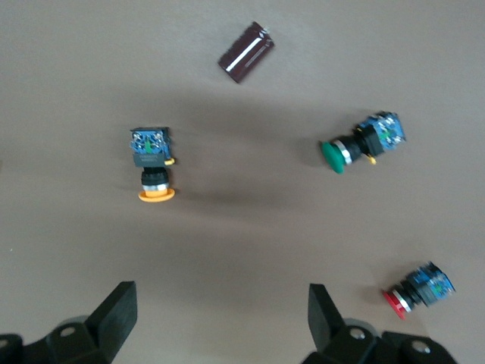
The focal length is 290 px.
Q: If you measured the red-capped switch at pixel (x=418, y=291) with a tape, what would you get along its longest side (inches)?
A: Roughly 3 in.
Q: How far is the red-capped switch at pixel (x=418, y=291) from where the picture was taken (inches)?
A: Roughly 15 in.
